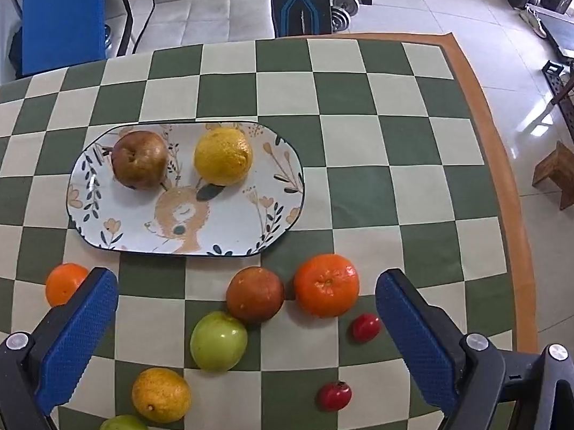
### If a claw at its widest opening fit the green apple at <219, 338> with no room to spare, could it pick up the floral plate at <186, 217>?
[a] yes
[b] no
[b]

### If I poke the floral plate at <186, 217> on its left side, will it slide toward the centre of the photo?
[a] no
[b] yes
[b]

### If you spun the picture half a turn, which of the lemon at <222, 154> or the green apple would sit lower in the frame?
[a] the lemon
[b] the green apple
[a]

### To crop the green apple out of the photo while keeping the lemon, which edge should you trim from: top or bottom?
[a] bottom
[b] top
[a]

